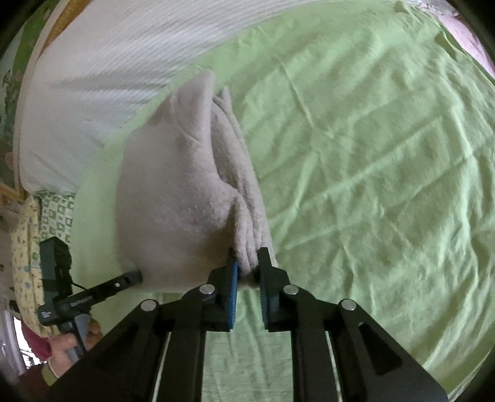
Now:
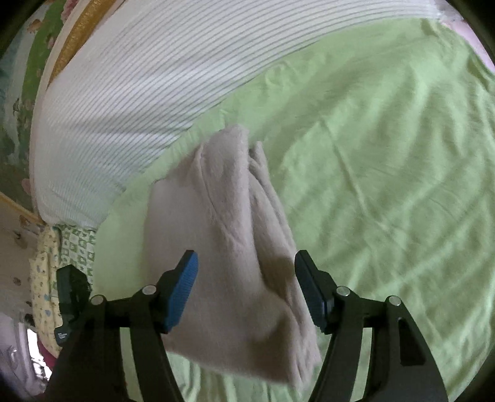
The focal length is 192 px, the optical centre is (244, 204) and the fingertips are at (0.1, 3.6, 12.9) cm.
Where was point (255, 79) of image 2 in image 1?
[229, 41]
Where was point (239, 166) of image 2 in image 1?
[204, 92]
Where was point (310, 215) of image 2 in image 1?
[263, 133]
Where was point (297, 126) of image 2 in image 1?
[260, 73]
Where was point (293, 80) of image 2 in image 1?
[262, 41]
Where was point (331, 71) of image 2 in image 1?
[297, 34]
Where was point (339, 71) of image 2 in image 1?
[304, 33]
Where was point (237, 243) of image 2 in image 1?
[197, 141]
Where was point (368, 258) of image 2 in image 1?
[316, 161]
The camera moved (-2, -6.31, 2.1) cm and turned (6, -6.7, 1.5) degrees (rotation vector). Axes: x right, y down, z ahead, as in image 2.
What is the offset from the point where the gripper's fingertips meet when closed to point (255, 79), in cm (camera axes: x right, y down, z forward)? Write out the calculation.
Match in image 1: (229, 41)
Lens distortion: too large to triangulate
Depth ≈ 25.3 cm
Right of the camera ≈ 1.6 cm
Down from the camera ≈ -19.5 cm
Offset = (right, down, depth) - fingertips = (1.6, -19.5, 25.3) - (0.1, 3.6, 12.9) = (1.5, -23.1, 12.4) cm
Would the fingertips close on that exact spot? no
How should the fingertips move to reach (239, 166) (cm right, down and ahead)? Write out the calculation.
Match in image 1: (204, 92)
Lens distortion: too large to triangulate
Depth ≈ 18.5 cm
Right of the camera = (x - centre x) × depth / focal length = (239 - 244) × 18.5 / 192 = -0.5 cm
Down from the camera = (y - centre y) × depth / focal length = (166 - 204) × 18.5 / 192 = -3.7 cm
Offset = (right, down, depth) - fingertips = (-0.5, -3.7, 18.5) - (0.1, 3.6, 12.9) = (-0.6, -7.3, 5.6) cm
Would the fingertips close on that exact spot? no
